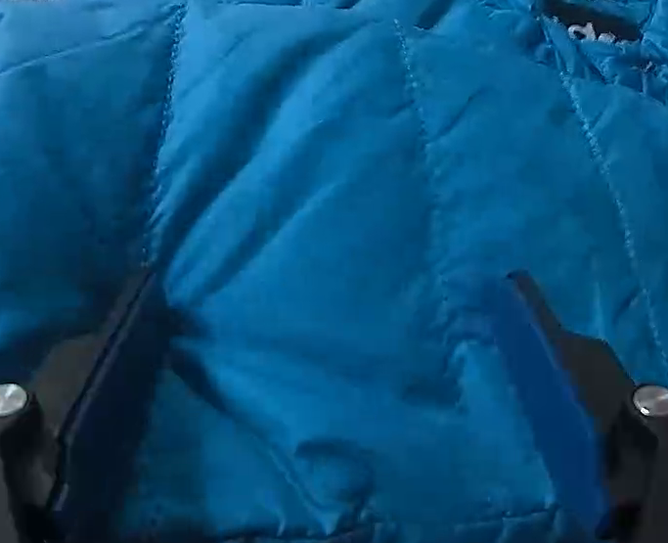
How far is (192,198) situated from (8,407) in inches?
2.65

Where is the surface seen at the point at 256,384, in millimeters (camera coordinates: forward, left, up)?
(118, 15, -23)

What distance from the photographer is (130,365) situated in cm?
10.1

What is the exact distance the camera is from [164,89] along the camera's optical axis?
139mm

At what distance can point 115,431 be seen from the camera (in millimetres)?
94

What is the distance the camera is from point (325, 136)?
14.2 centimetres

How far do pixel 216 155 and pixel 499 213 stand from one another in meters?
0.071

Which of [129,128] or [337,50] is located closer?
[129,128]

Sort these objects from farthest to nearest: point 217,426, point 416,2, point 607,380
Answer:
point 416,2, point 217,426, point 607,380

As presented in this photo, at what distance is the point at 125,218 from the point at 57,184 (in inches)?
0.67

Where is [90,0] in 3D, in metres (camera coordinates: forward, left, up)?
(0.156, 0.074, 0.078)

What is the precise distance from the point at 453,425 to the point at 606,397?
0.147ft

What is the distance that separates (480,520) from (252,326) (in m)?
0.063

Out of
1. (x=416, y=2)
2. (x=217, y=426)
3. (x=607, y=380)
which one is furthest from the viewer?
(x=416, y=2)

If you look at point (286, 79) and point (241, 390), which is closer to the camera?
point (241, 390)

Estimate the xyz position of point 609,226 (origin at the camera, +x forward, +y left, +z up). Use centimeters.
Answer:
(16.0, -7.9, 1.0)

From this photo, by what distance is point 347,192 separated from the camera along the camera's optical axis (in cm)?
13.7

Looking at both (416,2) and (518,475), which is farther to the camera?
(416,2)

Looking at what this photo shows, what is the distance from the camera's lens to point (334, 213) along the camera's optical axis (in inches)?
5.27

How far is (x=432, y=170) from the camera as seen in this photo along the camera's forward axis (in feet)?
0.484

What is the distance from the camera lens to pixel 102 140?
127mm

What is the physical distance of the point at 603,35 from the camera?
0.909 ft

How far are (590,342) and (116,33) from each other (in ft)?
0.441
